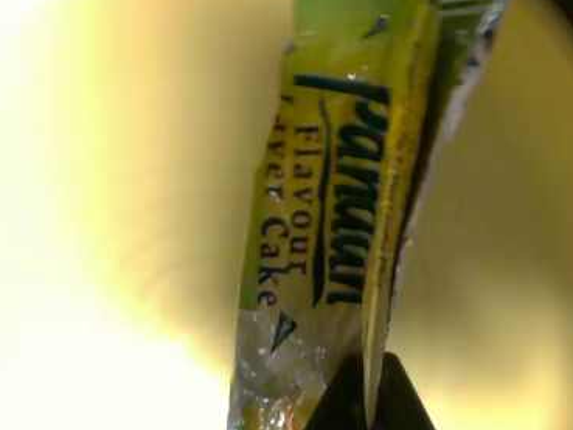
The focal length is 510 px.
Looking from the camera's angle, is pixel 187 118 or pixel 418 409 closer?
pixel 418 409

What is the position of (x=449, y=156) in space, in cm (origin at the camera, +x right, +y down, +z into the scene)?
(3.6, -1.3, 10.7)

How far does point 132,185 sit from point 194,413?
5.1cm

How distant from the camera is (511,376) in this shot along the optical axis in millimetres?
103

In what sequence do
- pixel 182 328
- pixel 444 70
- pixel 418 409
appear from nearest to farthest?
pixel 418 409
pixel 444 70
pixel 182 328

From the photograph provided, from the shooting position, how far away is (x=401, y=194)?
9.4 cm

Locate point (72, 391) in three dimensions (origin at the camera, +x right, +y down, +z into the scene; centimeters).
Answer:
(-4.5, 3.8, 11.6)

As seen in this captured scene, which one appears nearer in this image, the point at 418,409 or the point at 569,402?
the point at 418,409

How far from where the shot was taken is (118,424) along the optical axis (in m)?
0.116

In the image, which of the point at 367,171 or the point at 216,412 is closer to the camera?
the point at 367,171

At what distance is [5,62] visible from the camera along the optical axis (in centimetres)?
10.7

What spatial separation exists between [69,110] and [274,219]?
4.7 centimetres

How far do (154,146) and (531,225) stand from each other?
3.20 inches

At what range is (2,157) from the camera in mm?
111

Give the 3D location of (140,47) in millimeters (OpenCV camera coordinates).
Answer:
(-28, -33, 105)

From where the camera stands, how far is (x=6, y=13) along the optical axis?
10.4 cm

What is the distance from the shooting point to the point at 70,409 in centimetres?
11.7

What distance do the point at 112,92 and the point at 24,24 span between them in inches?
0.77

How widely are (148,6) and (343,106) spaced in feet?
0.141

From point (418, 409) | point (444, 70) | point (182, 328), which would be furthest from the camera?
point (182, 328)

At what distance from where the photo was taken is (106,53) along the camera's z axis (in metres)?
0.106

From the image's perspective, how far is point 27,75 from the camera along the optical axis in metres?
0.107

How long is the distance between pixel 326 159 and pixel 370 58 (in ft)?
0.067
